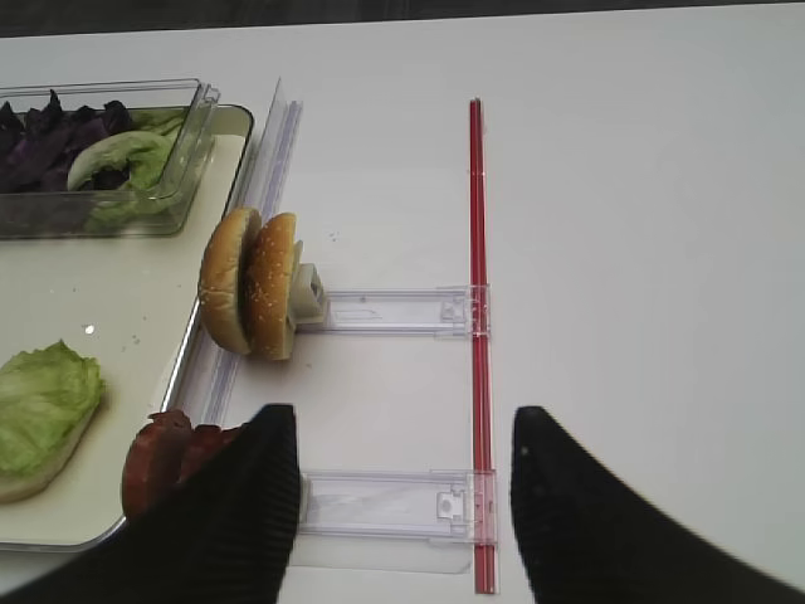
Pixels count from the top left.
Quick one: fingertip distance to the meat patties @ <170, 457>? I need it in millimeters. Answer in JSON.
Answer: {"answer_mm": 224}
